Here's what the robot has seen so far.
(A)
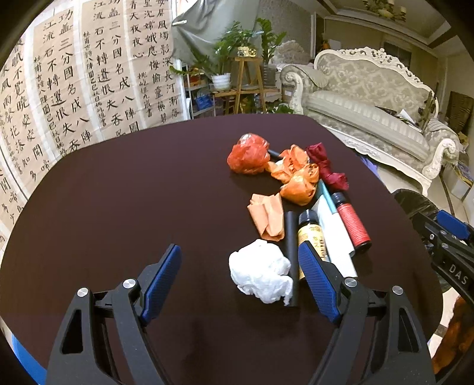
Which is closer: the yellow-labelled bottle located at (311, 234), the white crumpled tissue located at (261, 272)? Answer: the white crumpled tissue
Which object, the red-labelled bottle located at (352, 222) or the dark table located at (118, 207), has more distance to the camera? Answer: the dark table
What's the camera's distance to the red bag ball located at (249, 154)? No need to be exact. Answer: 210 millimeters
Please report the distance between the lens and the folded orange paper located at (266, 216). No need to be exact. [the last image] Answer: 168 millimeters
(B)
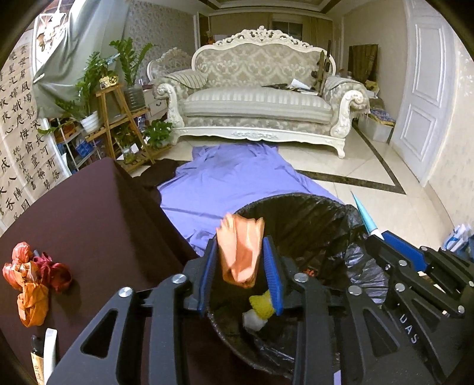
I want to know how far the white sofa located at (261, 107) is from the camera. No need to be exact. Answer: 1265 millimeters
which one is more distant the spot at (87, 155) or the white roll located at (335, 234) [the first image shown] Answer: the spot at (87, 155)
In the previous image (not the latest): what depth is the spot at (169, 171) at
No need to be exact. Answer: 250 millimeters
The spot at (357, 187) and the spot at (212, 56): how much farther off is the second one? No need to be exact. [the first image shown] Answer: 827 millimeters
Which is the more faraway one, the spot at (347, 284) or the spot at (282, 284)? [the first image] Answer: the spot at (282, 284)
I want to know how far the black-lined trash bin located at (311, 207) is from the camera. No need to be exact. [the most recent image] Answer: 296 millimeters
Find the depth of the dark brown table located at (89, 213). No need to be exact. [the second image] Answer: 185 millimeters
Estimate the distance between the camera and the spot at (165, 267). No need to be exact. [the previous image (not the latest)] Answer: 88 millimeters
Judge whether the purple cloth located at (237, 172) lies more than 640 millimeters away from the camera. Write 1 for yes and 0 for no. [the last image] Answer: 1
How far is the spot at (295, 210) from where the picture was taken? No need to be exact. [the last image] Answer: 304 millimeters
